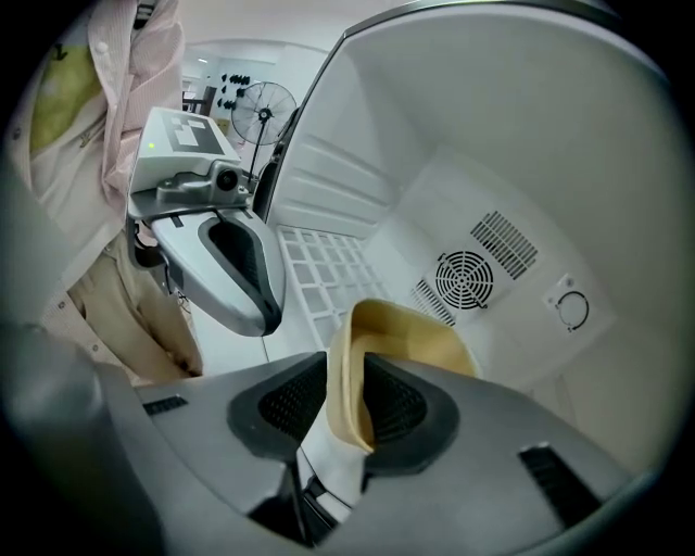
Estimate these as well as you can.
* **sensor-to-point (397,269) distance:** 29.5 cm
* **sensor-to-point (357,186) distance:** 22.2 cm
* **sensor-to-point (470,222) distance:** 19.4 cm
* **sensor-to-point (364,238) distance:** 32.4 cm
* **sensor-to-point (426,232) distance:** 24.7 cm
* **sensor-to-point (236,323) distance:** 8.2 cm
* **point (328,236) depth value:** 26.7 cm
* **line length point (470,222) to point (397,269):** 14.5 cm
